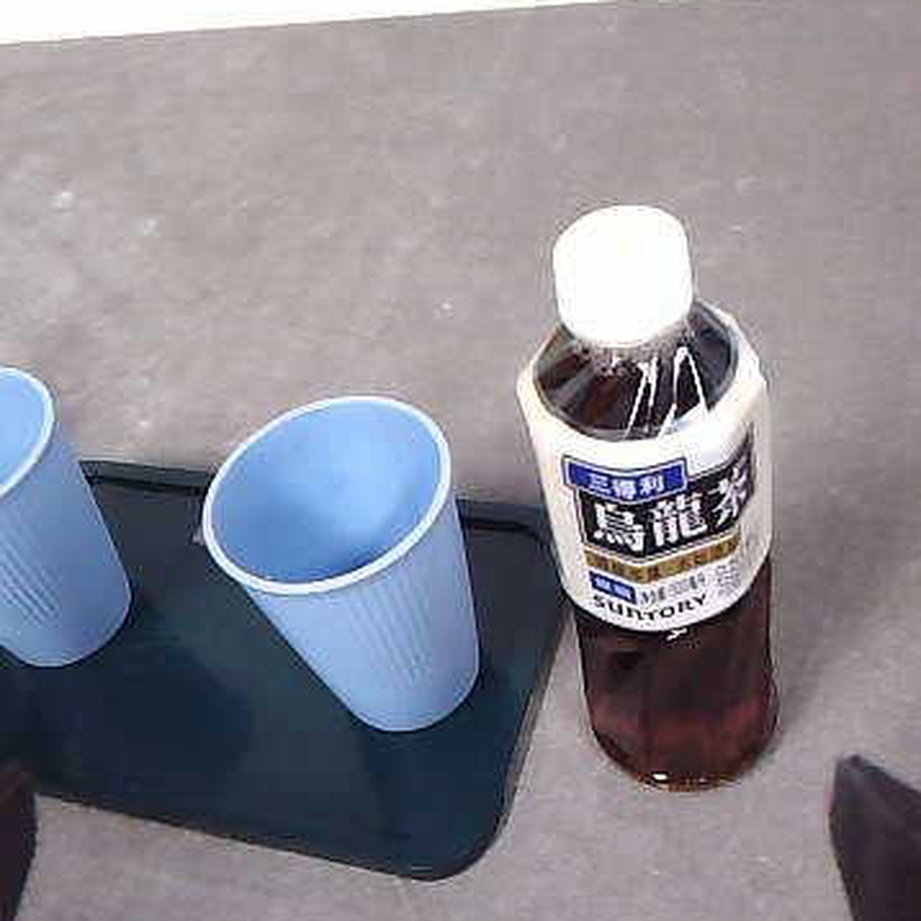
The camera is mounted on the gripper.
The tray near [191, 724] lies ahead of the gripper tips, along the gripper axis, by 0.289m.
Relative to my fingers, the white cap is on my right.
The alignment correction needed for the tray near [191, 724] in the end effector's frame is 0.094m to the left and 0.166m down.
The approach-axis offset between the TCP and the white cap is 0.163m.
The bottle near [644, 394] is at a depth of 0.274m.
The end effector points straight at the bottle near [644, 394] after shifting 0.049m to the right and 0.001m up.
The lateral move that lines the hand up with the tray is 0.094m to the left.
